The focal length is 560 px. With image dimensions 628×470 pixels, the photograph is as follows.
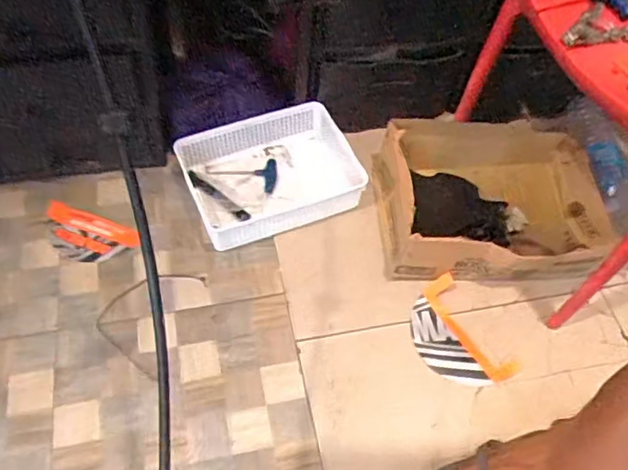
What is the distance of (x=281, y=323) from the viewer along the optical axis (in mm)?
1008

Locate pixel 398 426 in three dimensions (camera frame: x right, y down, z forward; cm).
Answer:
(13.9, 31.5, 92.4)

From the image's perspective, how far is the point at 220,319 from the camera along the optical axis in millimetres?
1001

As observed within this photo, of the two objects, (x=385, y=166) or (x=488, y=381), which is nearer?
(x=488, y=381)

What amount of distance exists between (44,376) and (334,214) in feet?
1.952

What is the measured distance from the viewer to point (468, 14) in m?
1.096

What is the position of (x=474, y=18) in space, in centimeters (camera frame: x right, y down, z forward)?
(31.8, -43.0, 111.5)

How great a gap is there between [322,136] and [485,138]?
0.350 metres

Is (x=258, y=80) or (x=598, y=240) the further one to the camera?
(x=258, y=80)

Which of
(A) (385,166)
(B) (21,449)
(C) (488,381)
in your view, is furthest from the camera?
(A) (385,166)

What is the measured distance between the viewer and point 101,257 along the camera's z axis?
3.424ft

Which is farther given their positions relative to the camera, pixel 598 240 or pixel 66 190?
pixel 66 190

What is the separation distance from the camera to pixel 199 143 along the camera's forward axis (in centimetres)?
114.2

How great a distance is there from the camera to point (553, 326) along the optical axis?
3.370 ft

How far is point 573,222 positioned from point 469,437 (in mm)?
430

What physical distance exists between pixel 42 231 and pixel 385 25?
760 mm

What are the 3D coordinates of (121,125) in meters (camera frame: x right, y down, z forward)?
(-0.374, -0.212, 1.090)

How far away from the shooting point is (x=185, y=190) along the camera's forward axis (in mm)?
1132

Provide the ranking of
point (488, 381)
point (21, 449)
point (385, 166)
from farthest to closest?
point (385, 166), point (488, 381), point (21, 449)

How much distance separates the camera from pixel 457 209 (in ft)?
3.662

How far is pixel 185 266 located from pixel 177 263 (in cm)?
1.6

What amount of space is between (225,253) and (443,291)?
16.48 inches

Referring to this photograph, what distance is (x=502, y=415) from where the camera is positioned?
0.931 meters
